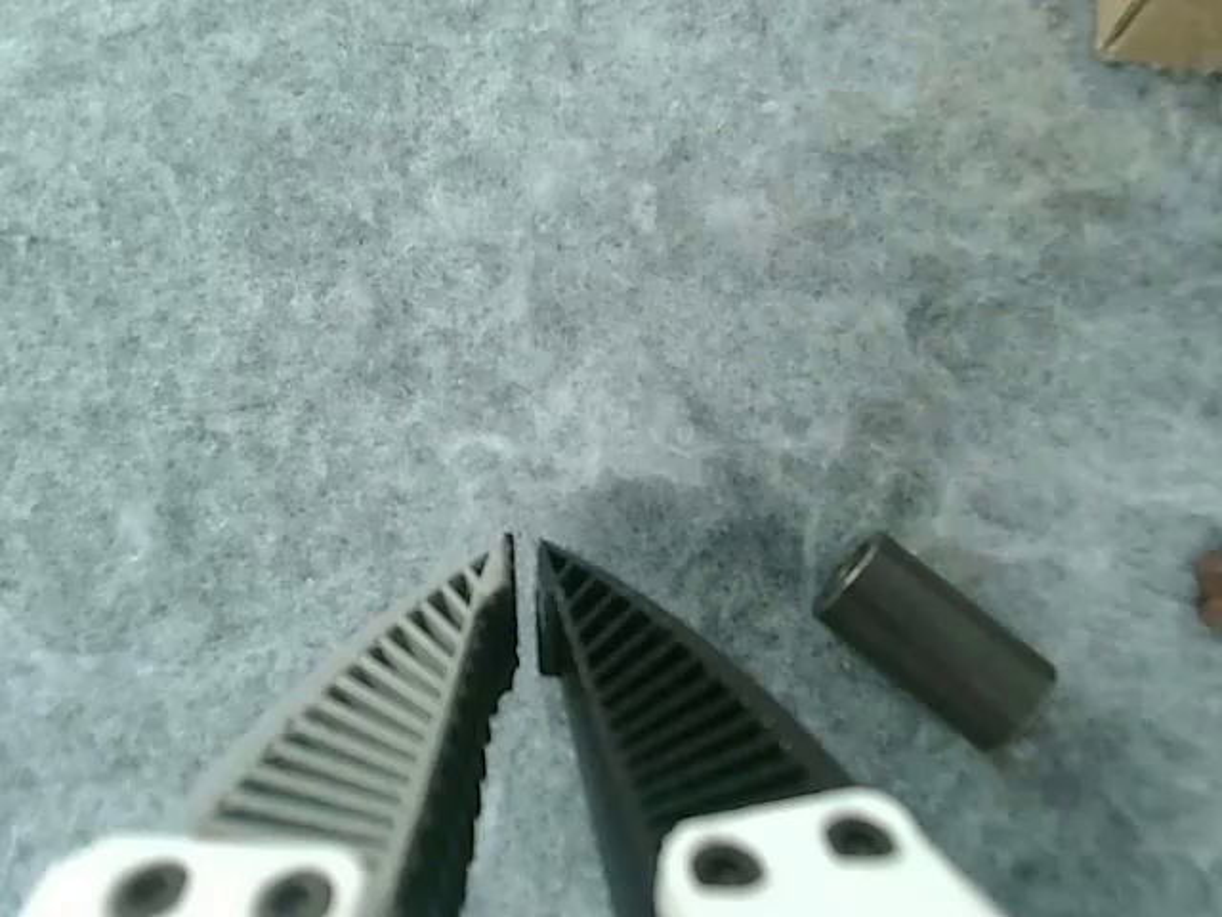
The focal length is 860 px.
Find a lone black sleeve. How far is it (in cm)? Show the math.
Location: (932, 639)
Opposite edges: (901, 687), (969, 600)
Span in pixels = √((969 − 901)² + (687 − 600)²) = 110 px
Physical span ≈ 1.6 cm
Depth = focal length × physical span ÷ span in pixels = 860 × 1.6 ÷ 110 = 12.5 cm
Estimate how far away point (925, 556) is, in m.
0.14
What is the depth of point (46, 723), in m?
0.14
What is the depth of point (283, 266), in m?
0.15
